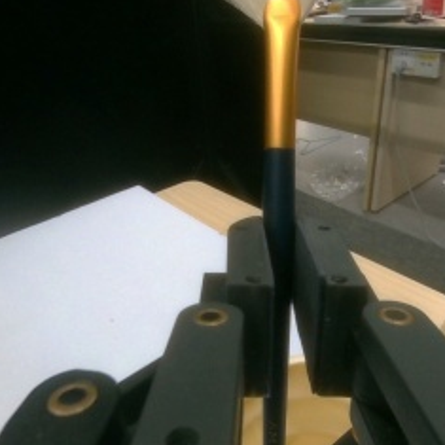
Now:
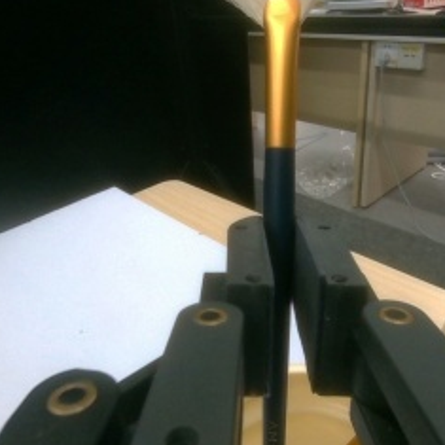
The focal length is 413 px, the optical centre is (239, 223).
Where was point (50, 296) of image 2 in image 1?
[81, 286]
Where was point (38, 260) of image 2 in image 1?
[69, 252]
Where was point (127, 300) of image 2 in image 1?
[153, 293]
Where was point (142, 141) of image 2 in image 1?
[161, 139]
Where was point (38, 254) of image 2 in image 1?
[69, 247]
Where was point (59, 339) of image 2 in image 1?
[91, 327]
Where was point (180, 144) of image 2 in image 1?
[197, 144]
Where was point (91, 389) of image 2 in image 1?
on the gripper
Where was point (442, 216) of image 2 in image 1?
out of view
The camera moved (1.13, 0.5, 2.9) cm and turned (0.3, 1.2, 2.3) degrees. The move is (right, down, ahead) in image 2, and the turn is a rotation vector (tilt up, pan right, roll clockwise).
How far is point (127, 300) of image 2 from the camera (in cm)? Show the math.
Match in image 1: (153, 293)
Lens distortion: small
Without the rotation = (153, 293) rotated by (-0.3, -1.2, -2.3) degrees = (147, 299)
Disparity in x = 147 - 127 = 20 px
Pixels from centre = 147 - 239 = -92 px
Depth = (focal length * move right - pixels from centre * move ahead) / disparity = (413 * 1.13 - (-92) * 2.9) / 20 = (466.69 - (-266.8)) / 20 = 733.49 / 20 = 36.7 cm
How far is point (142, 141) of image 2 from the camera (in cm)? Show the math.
Match in image 1: (161, 139)
Lens distortion: small
Without the rotation = (161, 139) rotated by (-0.3, -1.2, -2.3) degrees = (149, 144)
Disparity in x = 149 - 142 = 7 px, too small to triangulate
Estimated depth: about 105.5 cm
